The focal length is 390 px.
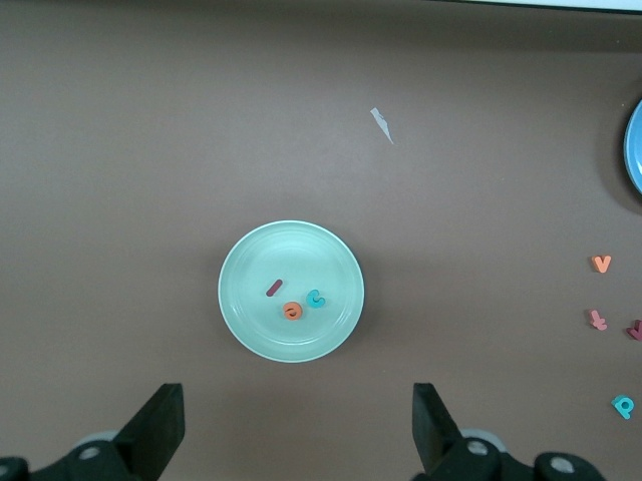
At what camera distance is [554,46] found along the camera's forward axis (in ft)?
1.68

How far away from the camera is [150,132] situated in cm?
52.9

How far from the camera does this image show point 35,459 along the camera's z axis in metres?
0.58

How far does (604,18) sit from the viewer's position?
1.668 feet

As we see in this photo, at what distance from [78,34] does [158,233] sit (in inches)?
11.20

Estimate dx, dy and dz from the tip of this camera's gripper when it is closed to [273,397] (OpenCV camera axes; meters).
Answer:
(-0.064, 0.163, 0.407)

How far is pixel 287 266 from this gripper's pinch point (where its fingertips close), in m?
0.38

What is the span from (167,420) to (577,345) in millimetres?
606

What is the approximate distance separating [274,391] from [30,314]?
1.218 feet

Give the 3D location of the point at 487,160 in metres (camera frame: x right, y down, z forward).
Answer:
(0.223, -0.115, 0.530)

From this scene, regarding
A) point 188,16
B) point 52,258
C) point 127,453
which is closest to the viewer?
point 127,453

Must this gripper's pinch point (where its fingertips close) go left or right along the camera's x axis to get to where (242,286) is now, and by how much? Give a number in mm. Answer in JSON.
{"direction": "left", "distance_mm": 104}

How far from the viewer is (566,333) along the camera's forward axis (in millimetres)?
558

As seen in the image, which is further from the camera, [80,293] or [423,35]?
[80,293]

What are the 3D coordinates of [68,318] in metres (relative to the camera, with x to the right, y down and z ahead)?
(-0.371, 0.107, 0.559)

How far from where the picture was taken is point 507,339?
0.56 meters

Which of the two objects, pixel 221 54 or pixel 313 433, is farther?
pixel 313 433

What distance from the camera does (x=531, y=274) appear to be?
21.58 inches

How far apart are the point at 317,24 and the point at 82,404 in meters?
0.64

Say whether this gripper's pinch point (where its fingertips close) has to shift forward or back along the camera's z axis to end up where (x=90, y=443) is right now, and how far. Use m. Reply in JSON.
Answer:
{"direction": "back", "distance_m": 0.058}

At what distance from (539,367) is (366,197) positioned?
355 mm

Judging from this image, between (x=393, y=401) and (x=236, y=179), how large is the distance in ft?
1.29

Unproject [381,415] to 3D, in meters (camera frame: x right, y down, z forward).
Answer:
(0.085, 0.253, 0.573)

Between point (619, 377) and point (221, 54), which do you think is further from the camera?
point (619, 377)

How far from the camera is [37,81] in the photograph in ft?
1.71

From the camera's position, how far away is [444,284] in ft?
1.81

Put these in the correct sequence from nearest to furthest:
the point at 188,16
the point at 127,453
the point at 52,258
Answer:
the point at 127,453, the point at 188,16, the point at 52,258
